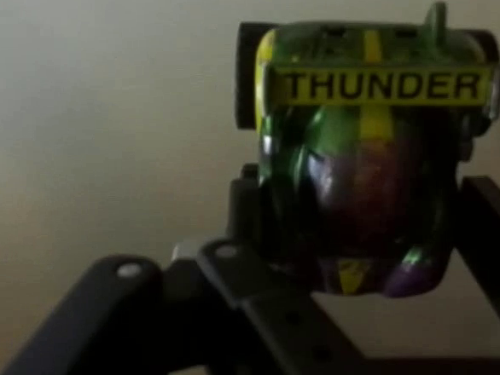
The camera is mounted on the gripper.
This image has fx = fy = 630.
(1) Please check if the toy car's width goes beyond 2cm. Answer yes or no.
Solution: Yes.
(2) When you look at this photo, can you tell me which of the two, the stand or the toy car, is positioned farther away from the camera that took it?
Solution: The stand.
